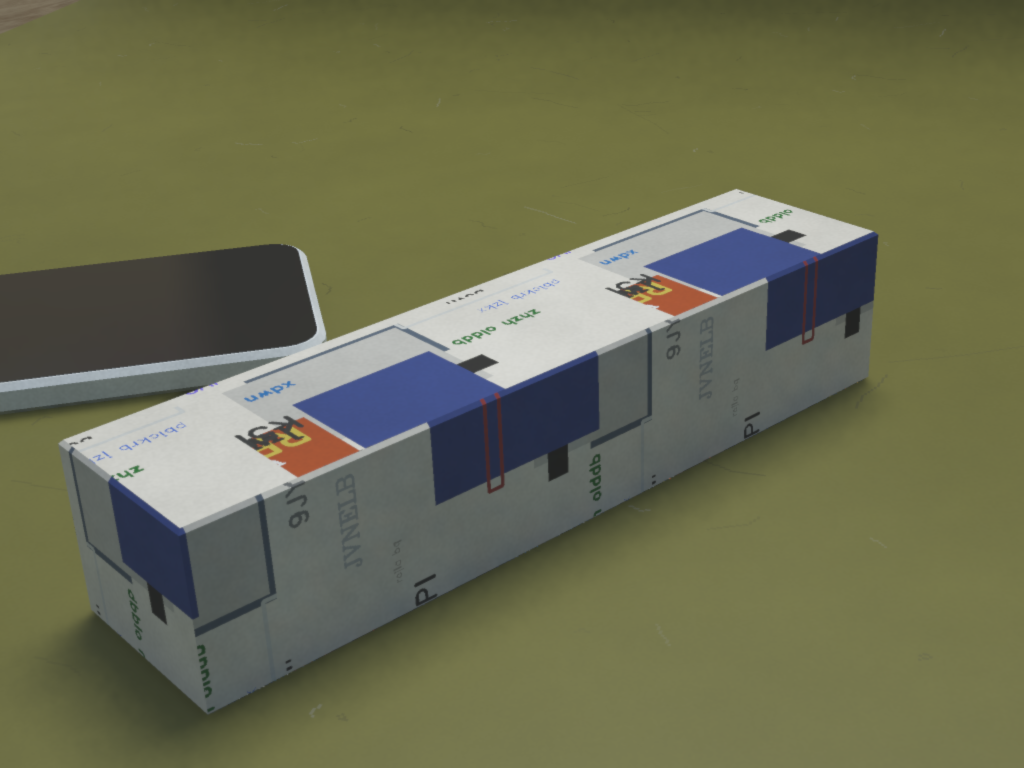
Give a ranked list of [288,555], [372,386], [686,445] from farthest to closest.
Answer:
[686,445] > [372,386] > [288,555]

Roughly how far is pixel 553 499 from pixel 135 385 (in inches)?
4.71

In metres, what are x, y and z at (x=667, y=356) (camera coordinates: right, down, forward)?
(0.031, -0.006, 0.310)

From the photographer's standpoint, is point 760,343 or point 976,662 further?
point 760,343

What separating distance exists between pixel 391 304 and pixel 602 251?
89mm

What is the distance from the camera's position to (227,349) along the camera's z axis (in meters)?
0.372

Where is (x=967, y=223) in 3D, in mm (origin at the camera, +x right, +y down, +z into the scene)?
(132, -47, 448)

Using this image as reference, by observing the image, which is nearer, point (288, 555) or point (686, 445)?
point (288, 555)

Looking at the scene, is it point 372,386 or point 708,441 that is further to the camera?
point 708,441

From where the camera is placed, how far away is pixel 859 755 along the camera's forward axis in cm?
24.6

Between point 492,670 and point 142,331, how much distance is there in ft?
0.517

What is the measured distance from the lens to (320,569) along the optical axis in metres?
0.267

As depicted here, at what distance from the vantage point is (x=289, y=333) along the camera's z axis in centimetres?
37.9

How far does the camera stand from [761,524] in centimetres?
30.8

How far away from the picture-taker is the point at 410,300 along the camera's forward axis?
0.414m

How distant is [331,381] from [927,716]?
122 millimetres

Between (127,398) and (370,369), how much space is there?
0.100 meters

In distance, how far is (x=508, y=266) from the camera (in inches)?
17.04

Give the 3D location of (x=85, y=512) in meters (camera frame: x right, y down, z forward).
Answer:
(-0.076, 0.023, 0.274)

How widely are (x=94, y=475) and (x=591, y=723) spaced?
0.310 ft

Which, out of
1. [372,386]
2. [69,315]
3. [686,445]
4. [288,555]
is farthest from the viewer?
[69,315]

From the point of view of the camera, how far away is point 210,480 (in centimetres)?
25.8

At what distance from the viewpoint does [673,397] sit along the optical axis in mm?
316
